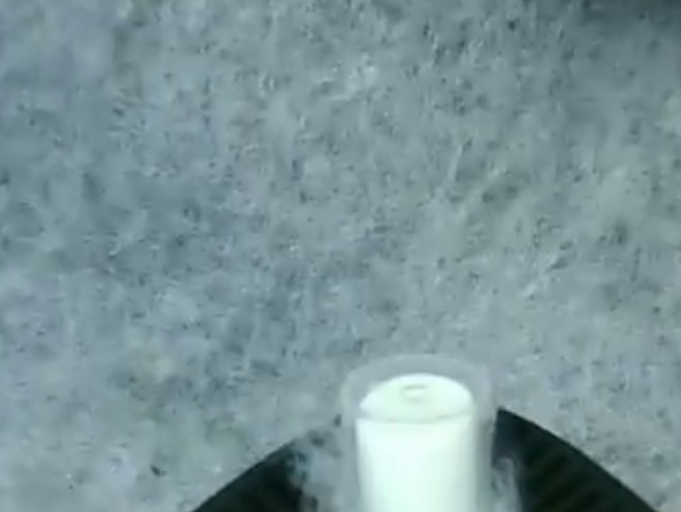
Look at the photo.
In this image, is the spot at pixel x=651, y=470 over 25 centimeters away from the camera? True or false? false
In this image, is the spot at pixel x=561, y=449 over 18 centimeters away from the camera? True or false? false
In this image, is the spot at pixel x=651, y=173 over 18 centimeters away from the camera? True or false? false
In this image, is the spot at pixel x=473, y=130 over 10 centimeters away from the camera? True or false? true
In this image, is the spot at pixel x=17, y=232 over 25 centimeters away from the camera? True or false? false
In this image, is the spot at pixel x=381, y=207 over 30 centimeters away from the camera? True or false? false
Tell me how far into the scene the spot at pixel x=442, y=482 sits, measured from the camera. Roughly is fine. I'd estimate 11 centimeters.
